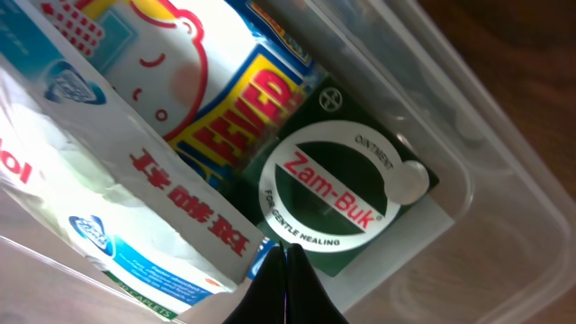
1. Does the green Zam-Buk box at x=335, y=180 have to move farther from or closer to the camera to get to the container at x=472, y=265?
farther
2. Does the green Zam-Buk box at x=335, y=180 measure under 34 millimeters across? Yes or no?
no
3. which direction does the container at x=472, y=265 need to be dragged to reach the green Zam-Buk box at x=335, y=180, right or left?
left
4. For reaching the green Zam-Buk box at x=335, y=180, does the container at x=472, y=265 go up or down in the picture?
up
